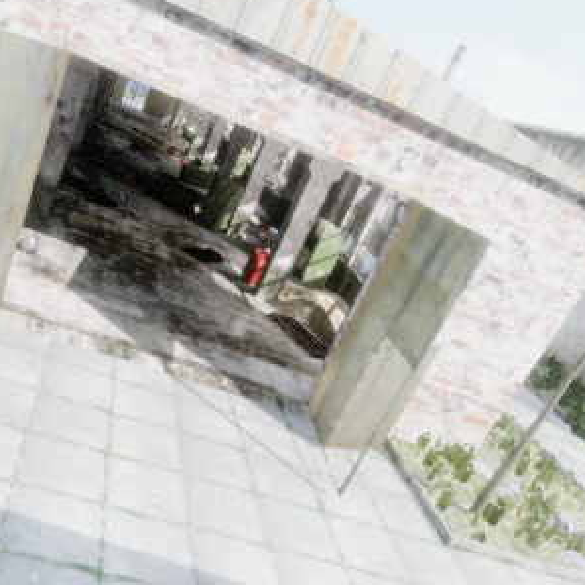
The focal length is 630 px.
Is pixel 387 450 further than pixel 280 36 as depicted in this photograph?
Yes

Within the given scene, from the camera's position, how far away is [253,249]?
2170 centimetres

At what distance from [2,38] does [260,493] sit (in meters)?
6.19

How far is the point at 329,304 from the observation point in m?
16.6

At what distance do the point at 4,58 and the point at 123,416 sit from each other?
4588 millimetres

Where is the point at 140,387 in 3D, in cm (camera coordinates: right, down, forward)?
(-233, 145, 927)

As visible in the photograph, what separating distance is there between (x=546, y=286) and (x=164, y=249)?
9404 millimetres

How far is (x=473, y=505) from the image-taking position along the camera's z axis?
10210 millimetres

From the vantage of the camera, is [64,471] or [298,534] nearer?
[64,471]

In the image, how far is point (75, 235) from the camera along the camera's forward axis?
47.7ft

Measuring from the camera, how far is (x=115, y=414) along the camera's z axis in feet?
26.9

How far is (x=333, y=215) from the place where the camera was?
2236 cm

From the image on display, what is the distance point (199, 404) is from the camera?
9.61 m

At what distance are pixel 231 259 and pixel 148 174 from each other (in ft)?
31.8

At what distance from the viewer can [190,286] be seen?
14.7m

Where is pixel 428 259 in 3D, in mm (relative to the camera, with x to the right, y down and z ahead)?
(1786, -405, 9109)

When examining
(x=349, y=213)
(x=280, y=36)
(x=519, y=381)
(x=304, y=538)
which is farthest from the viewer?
(x=349, y=213)

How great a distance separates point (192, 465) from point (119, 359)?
2.68m

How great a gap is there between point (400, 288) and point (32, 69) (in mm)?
5741

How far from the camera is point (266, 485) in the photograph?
8.31m

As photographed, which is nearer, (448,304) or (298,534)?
(298,534)

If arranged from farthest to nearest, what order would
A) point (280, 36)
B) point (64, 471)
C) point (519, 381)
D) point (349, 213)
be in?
point (349, 213) → point (519, 381) → point (280, 36) → point (64, 471)

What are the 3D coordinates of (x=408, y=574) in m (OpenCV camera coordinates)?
(1.44, 3.58, 7.91)
